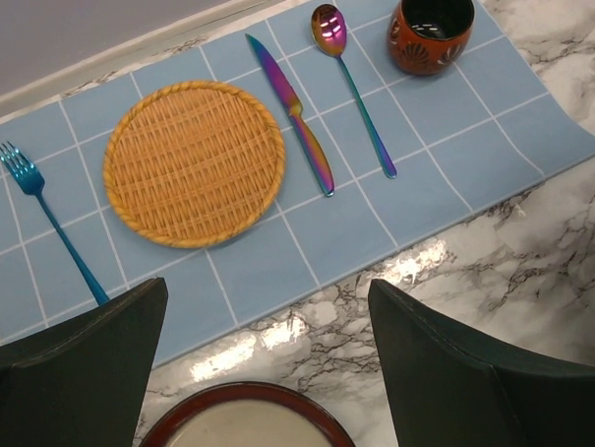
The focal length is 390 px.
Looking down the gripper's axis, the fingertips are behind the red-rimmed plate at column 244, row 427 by 0.5 cm.
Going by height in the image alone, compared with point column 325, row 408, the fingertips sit higher.
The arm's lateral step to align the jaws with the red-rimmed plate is 2.6 cm to the left.
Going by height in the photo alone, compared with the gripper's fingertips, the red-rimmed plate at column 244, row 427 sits lower.
